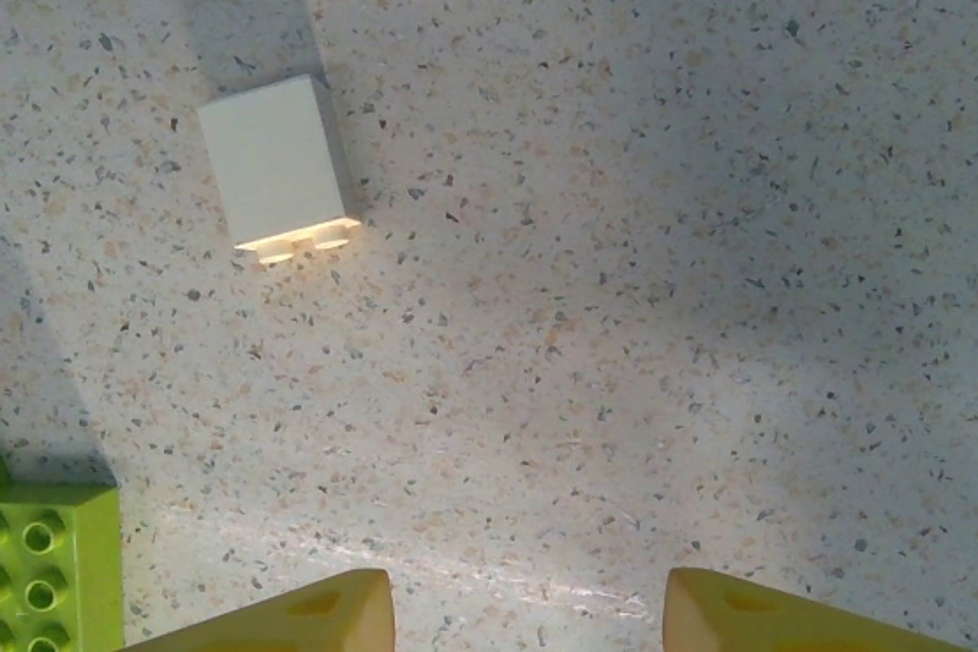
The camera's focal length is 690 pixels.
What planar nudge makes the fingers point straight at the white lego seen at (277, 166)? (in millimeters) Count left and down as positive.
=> 64, -36
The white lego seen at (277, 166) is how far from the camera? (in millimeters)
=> 178
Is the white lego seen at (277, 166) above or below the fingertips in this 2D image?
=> above
